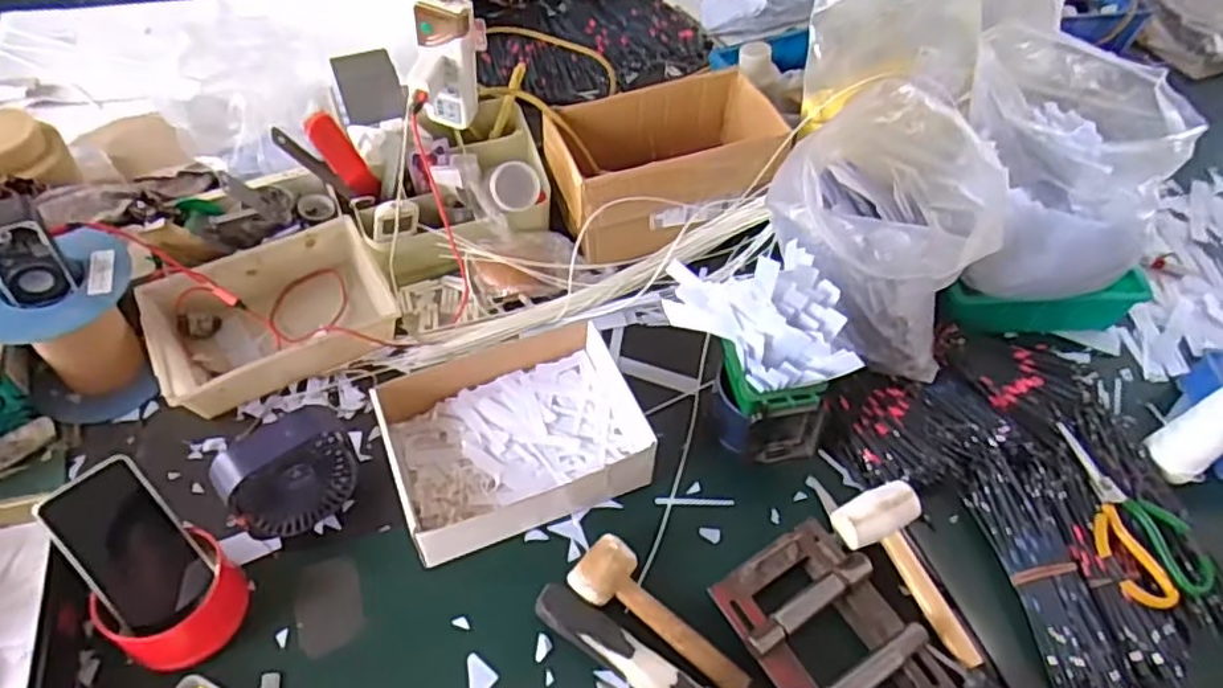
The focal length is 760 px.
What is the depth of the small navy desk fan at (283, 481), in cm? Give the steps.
Opposite edges: (226, 509), (351, 440)
True size across the line of sight ≈ 13.4 cm
Size in the image = √((351 - 226)² + (509 - 440)²) = 143 px
Distance = focal length × true size / size in the image = 760 × 13.4 / 143 = 71.2 cm
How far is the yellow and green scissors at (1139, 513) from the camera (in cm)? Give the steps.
Opposite edges: (1069, 427), (1188, 598)
True size across the line of sight ≈ 20.8 cm
Size in the image = √((1188 - 1069)² + (598 - 427)²) = 208 px
Distance = focal length × true size / size in the image = 760 × 20.8 / 208 = 76.0 cm
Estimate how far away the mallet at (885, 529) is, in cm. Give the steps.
Opposite edges: (890, 482), (967, 669)
True size across the line of sight ≈ 18.9 cm
Size in the image = √((967 - 890)² + (669 - 482)²) = 202 px
Distance = focal length × true size / size in the image = 760 × 18.9 / 202 = 71.1 cm
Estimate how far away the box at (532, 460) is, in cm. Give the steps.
Opposite edges: (395, 487), (634, 394)
True size across the line of sight ≈ 26.4 cm
Size in the image = √((634 - 395)² + (487 - 394)²) = 256 px
Distance = focal length × true size / size in the image = 760 × 26.4 / 256 = 78.4 cm
